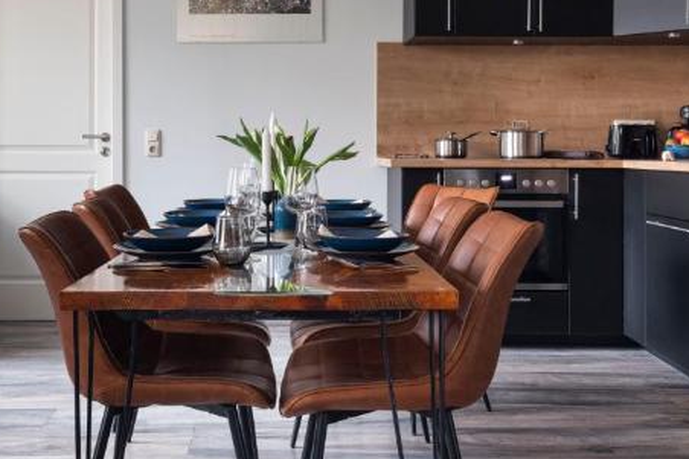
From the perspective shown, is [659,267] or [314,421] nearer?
[314,421]

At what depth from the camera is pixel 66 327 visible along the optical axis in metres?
1.92

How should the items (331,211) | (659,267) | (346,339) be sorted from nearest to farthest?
(346,339) < (331,211) < (659,267)

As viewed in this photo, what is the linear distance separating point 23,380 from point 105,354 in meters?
1.99

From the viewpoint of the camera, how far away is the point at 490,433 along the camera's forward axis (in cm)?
319

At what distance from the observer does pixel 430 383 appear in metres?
1.97

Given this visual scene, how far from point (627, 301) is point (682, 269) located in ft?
1.97

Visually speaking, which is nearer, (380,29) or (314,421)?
(314,421)

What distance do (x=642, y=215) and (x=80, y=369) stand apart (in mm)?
3079

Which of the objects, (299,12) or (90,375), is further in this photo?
(299,12)

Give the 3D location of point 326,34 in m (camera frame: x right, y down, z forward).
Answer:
(-0.10, -1.06, 4.82)

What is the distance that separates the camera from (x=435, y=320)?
1971 millimetres

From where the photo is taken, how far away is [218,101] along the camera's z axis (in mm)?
4821

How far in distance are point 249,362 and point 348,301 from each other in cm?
63

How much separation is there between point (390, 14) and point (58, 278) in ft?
10.9

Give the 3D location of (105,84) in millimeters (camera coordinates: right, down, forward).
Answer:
(-1310, -796, 4832)

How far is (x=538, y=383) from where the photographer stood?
3.87 m

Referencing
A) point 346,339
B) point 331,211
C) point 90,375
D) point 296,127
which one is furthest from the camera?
point 296,127

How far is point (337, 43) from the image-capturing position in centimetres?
484

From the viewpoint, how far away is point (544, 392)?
3732 millimetres

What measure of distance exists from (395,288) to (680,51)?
3.78 m

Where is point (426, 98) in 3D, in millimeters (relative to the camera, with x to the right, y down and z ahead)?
(439, -720, 4908)

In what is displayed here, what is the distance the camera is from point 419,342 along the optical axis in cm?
238
